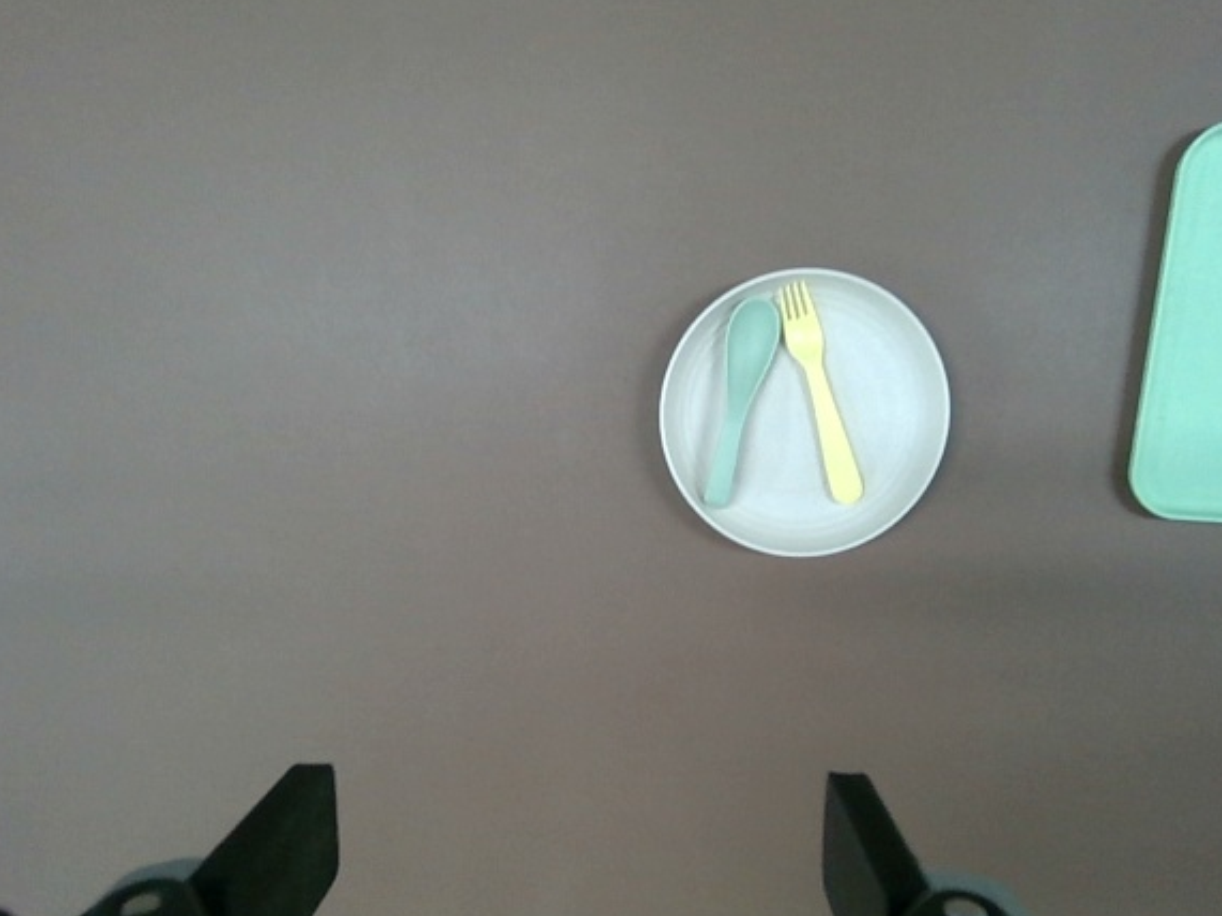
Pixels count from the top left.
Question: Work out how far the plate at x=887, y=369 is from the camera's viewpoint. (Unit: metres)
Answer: ~0.586m

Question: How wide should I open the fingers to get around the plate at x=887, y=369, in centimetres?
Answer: ~20.1cm

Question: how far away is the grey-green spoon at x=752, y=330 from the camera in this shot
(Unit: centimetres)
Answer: ~57.3cm

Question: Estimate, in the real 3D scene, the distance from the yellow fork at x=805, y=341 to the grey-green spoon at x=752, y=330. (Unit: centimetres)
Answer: ~3.9cm

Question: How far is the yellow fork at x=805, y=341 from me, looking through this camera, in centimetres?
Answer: ~58.0cm

